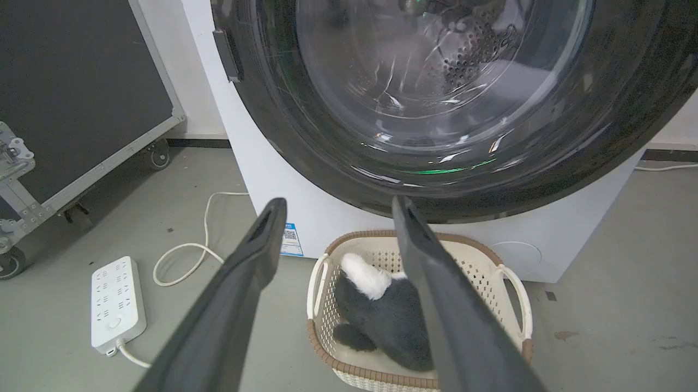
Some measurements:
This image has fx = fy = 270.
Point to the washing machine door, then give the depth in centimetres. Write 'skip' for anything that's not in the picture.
(305, 135), 37.5 cm

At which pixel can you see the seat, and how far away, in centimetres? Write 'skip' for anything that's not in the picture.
skip

